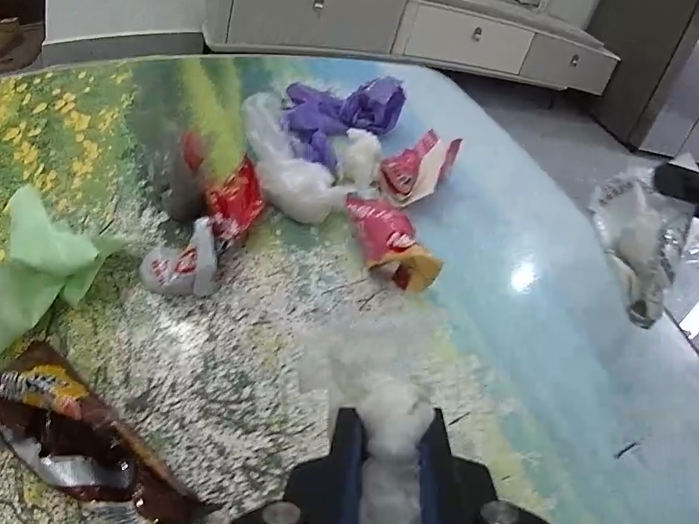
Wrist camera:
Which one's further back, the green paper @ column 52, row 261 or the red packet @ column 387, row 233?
The red packet
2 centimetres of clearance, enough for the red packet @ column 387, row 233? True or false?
False
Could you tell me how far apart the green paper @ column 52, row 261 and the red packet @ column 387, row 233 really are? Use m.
0.170 metres
